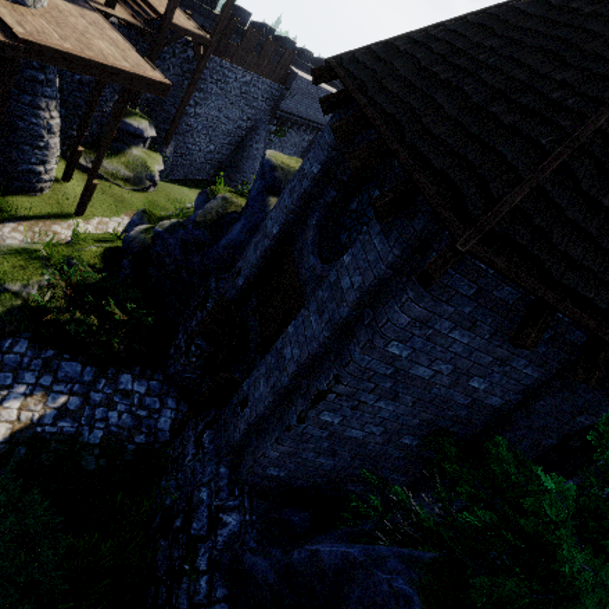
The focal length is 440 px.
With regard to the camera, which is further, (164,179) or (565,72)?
(164,179)

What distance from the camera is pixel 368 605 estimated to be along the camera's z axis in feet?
14.7

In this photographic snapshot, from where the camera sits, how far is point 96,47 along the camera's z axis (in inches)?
585

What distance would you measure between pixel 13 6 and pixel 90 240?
681 cm

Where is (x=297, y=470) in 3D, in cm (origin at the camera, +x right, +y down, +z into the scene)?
(-9, 267, 698)

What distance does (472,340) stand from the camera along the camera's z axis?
5564 millimetres

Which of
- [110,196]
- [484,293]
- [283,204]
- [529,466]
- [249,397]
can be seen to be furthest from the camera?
[110,196]

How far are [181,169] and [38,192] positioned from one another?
13.9 m

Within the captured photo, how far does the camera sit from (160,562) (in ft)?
23.0

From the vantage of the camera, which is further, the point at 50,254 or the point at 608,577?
the point at 50,254

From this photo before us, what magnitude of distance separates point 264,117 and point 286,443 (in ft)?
99.4

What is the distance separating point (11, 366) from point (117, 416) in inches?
88.9

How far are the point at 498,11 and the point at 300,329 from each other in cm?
625

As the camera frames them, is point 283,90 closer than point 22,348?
No

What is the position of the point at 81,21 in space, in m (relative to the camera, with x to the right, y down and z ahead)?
(-7.30, -9.30, 15.82)

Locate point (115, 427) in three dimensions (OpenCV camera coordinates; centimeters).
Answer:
(-380, 254, 919)

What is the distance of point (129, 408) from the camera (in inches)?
380

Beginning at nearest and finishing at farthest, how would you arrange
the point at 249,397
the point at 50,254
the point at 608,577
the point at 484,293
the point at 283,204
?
the point at 608,577 < the point at 484,293 < the point at 249,397 < the point at 283,204 < the point at 50,254

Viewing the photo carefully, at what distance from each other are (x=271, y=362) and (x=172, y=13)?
65.3 ft

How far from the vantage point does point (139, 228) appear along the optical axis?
1276cm

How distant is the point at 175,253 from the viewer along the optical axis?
11.7 metres

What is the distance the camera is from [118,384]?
9943mm

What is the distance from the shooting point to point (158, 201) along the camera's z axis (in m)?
23.3
